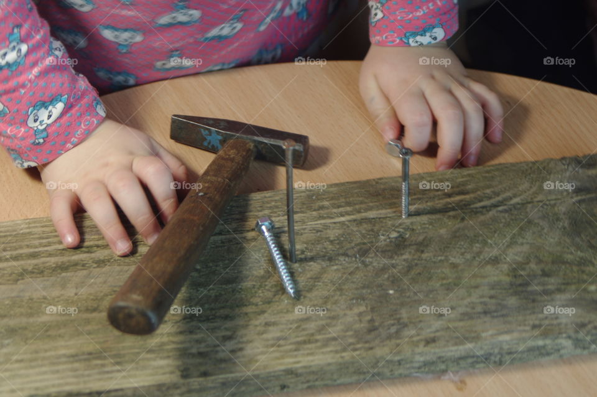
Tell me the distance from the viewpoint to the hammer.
~58.0 cm
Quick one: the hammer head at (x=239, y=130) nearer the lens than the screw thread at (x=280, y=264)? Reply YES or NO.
NO
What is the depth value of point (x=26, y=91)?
~67.2 cm
